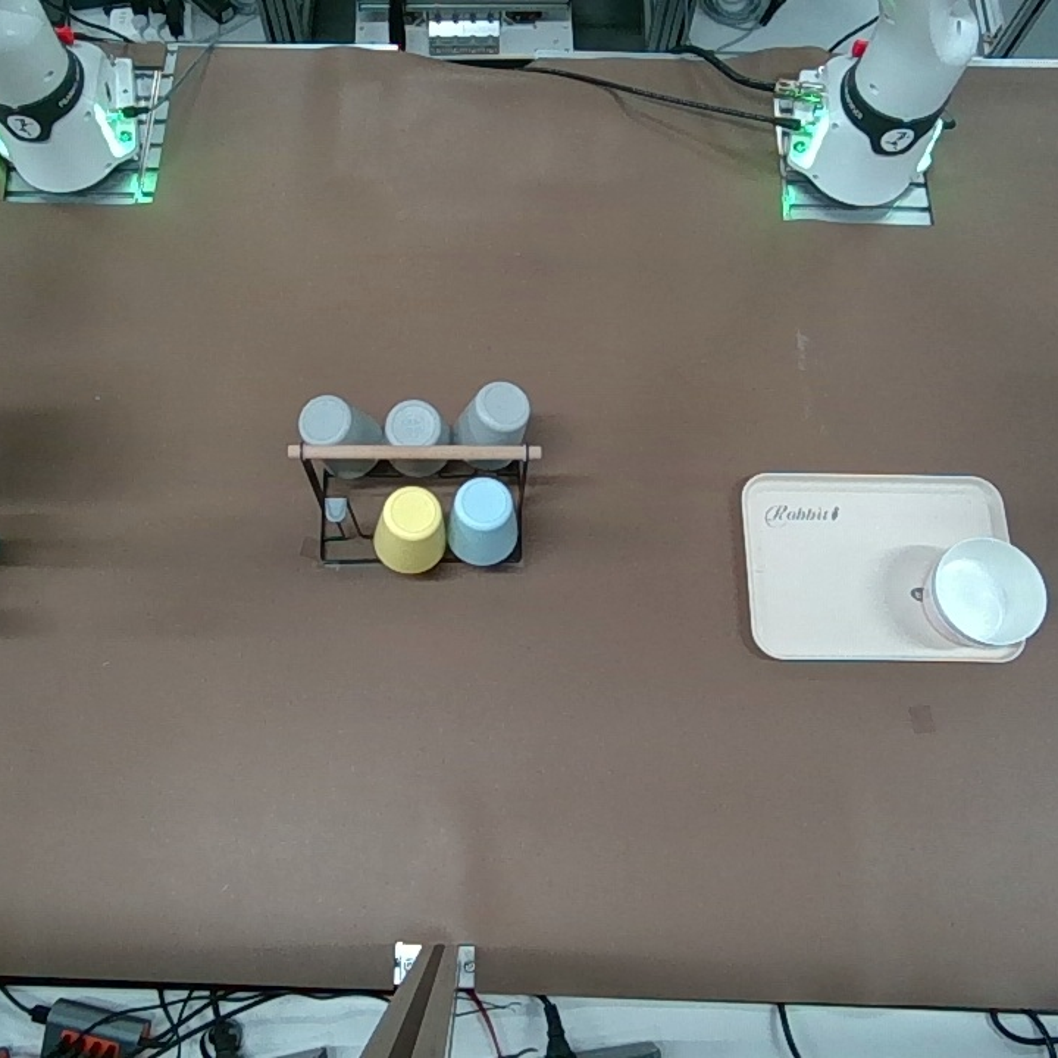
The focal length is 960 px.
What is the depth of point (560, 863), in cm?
100.1
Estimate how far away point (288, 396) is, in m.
1.180
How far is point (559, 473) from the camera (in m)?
1.142
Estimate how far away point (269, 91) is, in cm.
132.1
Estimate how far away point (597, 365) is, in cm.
118.8
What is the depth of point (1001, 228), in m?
1.248
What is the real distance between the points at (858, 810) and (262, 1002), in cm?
64.7
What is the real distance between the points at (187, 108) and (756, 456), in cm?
89.5
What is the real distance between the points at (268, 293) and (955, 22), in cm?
83.0
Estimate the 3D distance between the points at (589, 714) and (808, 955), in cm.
32.0
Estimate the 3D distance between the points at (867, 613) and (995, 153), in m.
0.685
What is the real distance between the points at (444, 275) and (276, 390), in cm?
26.1
